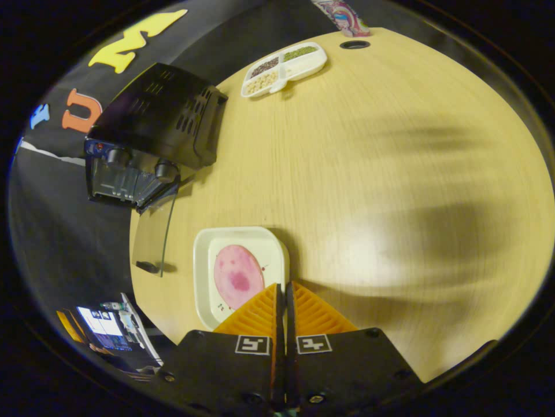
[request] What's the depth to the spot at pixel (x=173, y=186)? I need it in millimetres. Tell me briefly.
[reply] Approximately 288 mm.
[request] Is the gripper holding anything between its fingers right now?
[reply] No, nothing visible
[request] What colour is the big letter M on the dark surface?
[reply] The letter M is yellow.
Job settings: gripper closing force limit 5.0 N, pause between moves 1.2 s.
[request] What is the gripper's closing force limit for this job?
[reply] The closing force limit is 5.0 N.
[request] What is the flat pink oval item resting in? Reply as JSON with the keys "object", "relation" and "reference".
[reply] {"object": "pink oval item", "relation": "in", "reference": "white square tray"}
